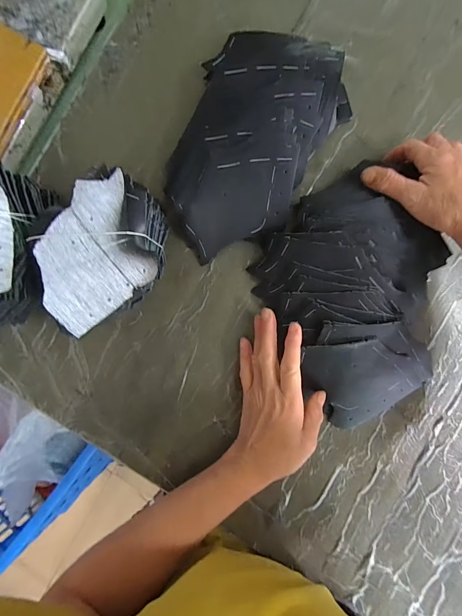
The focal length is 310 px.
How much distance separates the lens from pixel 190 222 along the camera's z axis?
1.123 ft

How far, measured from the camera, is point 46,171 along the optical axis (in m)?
0.37

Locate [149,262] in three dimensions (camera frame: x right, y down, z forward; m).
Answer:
(-0.075, -0.042, 0.286)

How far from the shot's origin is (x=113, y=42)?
1.191 ft

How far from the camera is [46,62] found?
1.247 ft

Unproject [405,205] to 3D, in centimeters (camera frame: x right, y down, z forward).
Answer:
(16.8, -9.9, 29.5)

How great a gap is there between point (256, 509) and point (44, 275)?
1.066 feet

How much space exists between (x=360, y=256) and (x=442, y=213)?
3.00 inches

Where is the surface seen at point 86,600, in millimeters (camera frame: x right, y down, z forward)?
(-123, 251, 270)

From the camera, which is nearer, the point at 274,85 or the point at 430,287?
the point at 274,85

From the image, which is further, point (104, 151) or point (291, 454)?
point (104, 151)

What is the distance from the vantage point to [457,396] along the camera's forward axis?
342mm

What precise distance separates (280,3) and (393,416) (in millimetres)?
489

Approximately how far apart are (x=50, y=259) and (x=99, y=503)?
46.79 inches

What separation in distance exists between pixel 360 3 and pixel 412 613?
680mm

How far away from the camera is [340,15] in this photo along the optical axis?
353 mm

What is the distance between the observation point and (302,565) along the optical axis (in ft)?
1.11

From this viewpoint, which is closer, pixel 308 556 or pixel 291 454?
pixel 291 454

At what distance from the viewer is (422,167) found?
0.985 ft

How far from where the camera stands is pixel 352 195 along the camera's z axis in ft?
1.04

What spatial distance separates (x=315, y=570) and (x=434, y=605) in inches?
5.14
